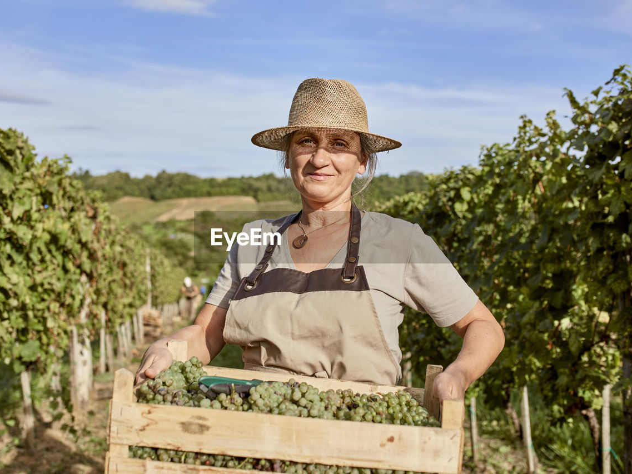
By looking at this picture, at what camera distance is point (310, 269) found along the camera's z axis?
214cm

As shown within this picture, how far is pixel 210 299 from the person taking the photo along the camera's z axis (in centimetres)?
232

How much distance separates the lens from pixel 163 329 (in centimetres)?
2239

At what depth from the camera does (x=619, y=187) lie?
3.26 m

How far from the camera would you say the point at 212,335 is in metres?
2.30

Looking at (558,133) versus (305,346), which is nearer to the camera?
(305,346)

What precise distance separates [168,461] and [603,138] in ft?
9.22

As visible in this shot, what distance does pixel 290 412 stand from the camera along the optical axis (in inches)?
59.7

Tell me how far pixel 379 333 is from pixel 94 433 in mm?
6574

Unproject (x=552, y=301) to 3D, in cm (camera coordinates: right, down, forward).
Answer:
(155, 42, 394)

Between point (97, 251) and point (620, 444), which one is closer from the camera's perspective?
point (620, 444)

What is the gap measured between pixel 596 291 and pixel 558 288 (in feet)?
1.77

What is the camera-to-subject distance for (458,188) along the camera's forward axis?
19.2 ft

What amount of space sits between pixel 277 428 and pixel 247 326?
642mm

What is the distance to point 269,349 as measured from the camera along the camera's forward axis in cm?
208

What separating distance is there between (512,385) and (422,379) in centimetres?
194

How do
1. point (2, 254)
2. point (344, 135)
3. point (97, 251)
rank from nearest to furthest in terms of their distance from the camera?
point (344, 135)
point (2, 254)
point (97, 251)

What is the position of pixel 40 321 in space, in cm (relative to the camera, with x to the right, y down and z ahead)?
(-275, 84, 587)

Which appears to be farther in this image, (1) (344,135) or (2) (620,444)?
(2) (620,444)

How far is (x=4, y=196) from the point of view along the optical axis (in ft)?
16.4

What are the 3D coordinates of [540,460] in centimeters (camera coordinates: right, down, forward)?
(242, 241, 647)

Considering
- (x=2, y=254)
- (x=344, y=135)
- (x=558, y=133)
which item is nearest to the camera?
(x=344, y=135)

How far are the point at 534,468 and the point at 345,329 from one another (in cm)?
457
